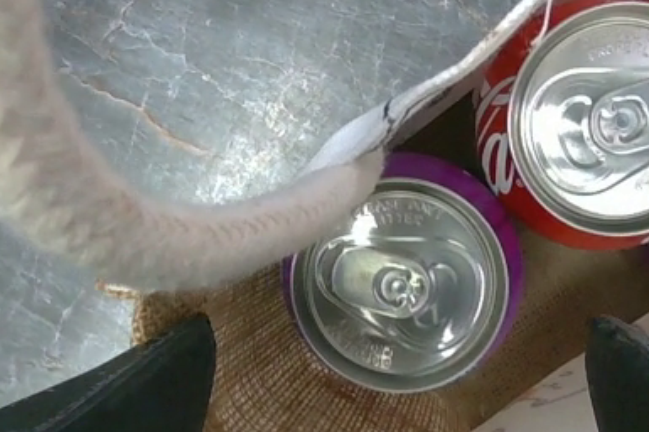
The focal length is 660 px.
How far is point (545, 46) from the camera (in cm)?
15.2
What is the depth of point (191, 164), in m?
0.273
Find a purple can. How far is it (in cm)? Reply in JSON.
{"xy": [402, 301], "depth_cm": 16.1}
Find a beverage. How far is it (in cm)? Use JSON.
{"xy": [609, 112], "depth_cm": 15.3}
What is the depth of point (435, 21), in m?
0.260
